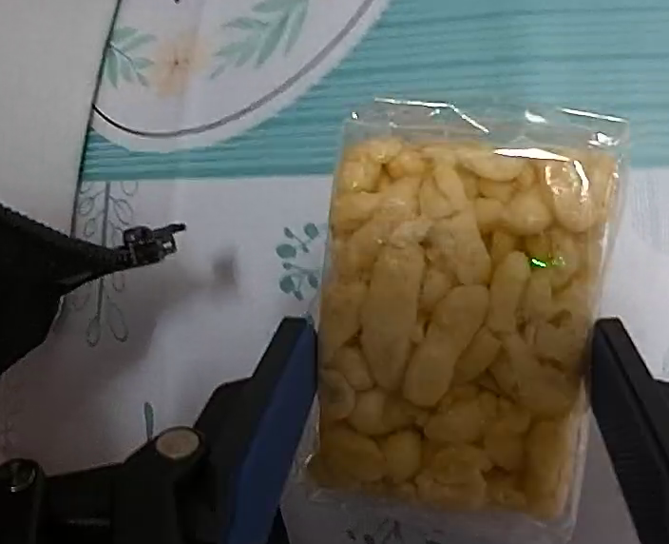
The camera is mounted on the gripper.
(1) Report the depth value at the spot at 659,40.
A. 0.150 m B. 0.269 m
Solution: A. 0.150 m
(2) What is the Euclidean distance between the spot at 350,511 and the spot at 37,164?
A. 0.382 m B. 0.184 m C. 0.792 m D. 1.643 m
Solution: B. 0.184 m
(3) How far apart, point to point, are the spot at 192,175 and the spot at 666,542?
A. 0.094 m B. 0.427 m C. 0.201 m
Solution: C. 0.201 m
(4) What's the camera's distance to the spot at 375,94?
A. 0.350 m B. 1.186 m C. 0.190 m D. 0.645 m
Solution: C. 0.190 m
